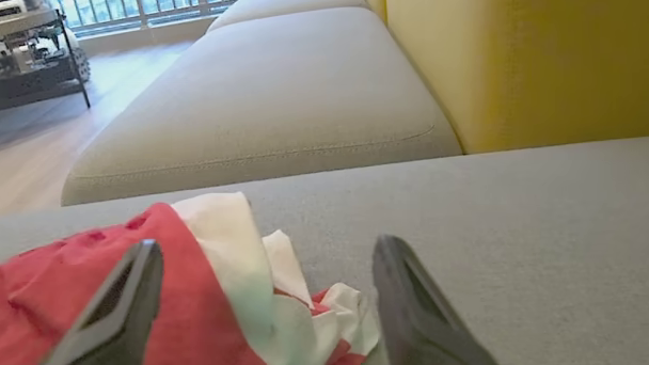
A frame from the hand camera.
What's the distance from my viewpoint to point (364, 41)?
44.7 inches

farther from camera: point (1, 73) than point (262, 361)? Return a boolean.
true

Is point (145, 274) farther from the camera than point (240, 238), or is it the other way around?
point (240, 238)

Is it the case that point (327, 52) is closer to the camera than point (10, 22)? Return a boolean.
true

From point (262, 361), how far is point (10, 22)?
89.4 inches

